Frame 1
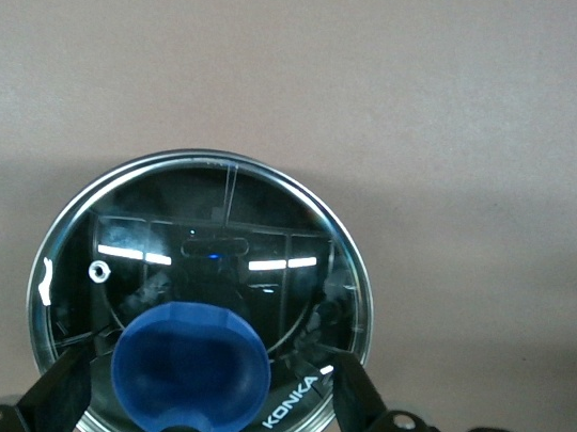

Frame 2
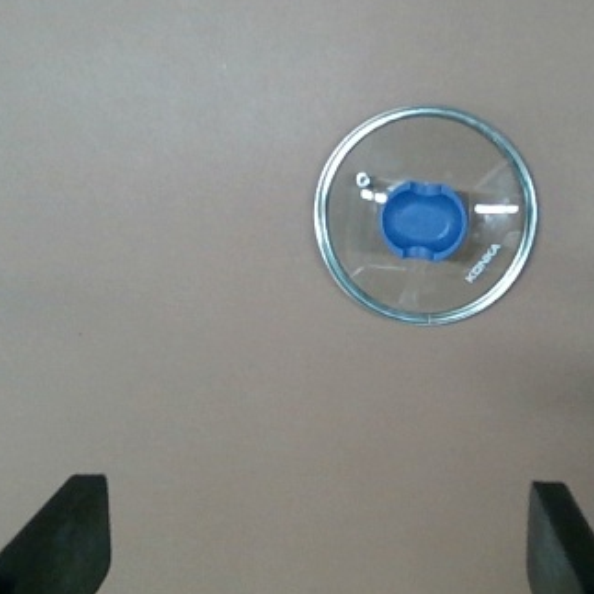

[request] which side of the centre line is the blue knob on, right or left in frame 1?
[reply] Left
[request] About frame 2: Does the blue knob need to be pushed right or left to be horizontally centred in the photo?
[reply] Left
